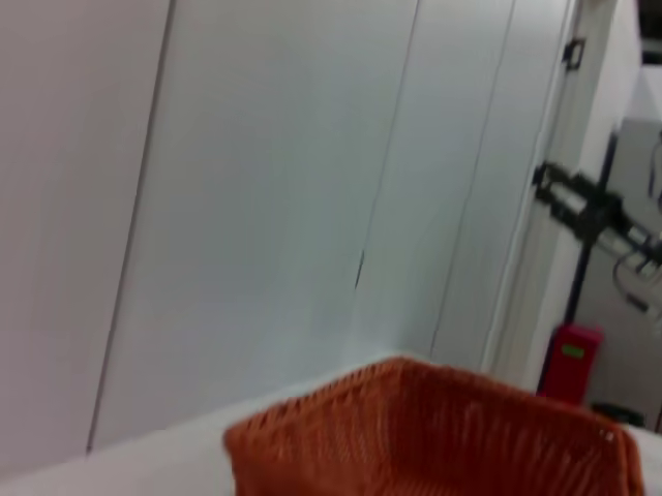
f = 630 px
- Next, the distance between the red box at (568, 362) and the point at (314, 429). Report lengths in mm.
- 3082 millimeters
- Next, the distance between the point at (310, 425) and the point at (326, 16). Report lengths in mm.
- 380 millimeters
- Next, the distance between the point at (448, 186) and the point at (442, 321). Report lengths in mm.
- 282 millimeters
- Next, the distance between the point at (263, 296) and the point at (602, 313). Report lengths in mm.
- 3099 millimeters
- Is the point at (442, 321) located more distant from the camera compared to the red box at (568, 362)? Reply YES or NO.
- NO
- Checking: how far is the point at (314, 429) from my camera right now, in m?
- 0.419 meters
